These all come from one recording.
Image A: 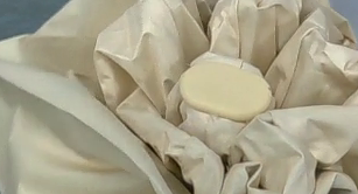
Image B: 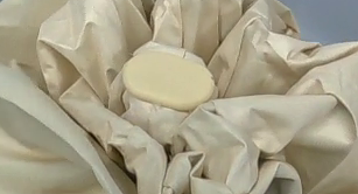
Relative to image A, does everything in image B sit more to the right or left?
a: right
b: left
b
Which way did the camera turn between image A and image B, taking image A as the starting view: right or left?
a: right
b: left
a
